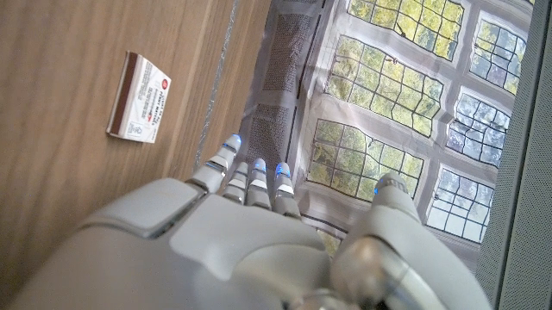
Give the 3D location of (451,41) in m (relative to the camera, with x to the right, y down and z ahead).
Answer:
(0.507, -0.326, 0.564)

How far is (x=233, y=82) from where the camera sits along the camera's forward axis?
0.39 metres

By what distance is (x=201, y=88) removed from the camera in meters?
0.26

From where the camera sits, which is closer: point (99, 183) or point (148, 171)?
point (99, 183)

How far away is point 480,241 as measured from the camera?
1.936 feet

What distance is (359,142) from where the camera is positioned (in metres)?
0.49

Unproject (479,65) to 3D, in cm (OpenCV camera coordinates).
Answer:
(60.6, -26.8, 58.1)

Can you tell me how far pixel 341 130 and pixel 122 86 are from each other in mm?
454

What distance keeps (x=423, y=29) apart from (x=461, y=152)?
35.8 cm

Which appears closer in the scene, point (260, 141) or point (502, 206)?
point (260, 141)

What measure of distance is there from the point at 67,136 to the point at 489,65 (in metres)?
0.94

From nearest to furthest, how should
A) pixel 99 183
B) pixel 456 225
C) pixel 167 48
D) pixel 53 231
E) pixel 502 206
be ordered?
pixel 53 231 < pixel 99 183 < pixel 167 48 < pixel 456 225 < pixel 502 206

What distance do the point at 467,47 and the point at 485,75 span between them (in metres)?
0.10

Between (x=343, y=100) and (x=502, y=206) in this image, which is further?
(x=502, y=206)

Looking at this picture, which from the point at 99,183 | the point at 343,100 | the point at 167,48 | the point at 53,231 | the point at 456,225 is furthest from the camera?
the point at 456,225

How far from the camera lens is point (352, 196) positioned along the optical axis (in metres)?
0.50

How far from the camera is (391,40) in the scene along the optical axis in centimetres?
53.2

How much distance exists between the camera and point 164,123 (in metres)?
0.19

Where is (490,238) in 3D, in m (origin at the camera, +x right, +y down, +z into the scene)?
(1.283, 0.431, 1.165)

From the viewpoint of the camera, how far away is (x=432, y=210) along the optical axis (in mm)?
561

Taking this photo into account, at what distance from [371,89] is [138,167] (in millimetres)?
545

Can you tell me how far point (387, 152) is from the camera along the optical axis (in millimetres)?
532

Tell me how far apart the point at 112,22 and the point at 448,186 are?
76.2 centimetres
